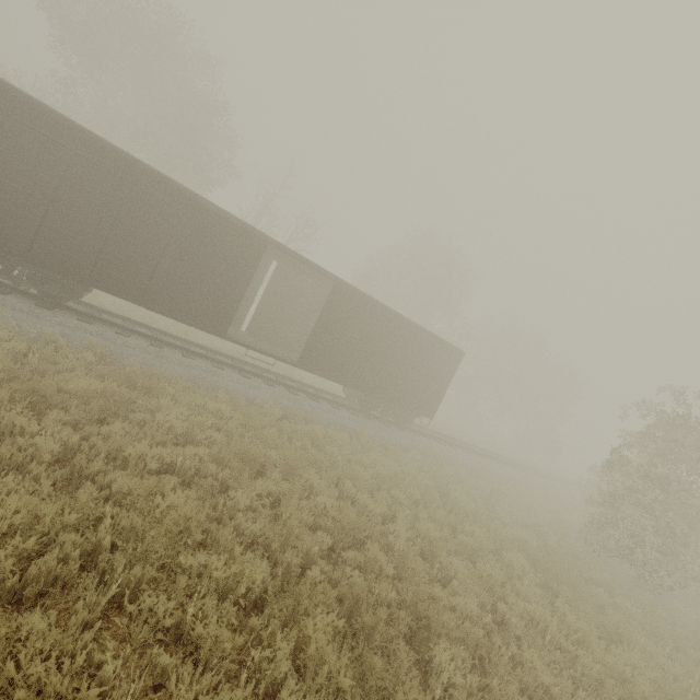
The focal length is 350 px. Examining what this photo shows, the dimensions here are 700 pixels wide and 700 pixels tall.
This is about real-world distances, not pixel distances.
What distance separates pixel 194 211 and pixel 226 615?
33.1ft

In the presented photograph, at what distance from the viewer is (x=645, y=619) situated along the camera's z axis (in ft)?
28.0

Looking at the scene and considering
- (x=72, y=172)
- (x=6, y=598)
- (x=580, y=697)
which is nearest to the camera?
(x=6, y=598)

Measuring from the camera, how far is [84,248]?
9391mm

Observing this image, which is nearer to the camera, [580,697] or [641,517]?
[580,697]

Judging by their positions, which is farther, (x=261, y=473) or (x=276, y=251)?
(x=276, y=251)

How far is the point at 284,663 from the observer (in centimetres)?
337

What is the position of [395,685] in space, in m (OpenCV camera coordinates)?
(0.52, 3.87, 4.04)

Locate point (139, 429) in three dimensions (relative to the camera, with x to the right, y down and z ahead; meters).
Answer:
(-4.16, 1.57, 6.92)

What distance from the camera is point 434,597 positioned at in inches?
235

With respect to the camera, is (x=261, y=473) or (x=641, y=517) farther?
(x=641, y=517)

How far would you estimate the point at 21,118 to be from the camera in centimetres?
826

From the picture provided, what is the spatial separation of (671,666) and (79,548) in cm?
1088

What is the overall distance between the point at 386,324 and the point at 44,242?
36.1ft

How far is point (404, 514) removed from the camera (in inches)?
337

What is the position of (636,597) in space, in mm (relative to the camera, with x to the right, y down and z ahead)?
(7987, 6918, 9773)

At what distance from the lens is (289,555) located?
5039 millimetres

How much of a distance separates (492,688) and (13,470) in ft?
22.0

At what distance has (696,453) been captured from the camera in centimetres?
1186

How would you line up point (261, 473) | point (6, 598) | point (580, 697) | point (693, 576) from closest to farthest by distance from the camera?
1. point (6, 598)
2. point (580, 697)
3. point (261, 473)
4. point (693, 576)

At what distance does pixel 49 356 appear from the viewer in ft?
25.5

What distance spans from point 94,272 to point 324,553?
9.37m

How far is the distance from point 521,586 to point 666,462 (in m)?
8.90
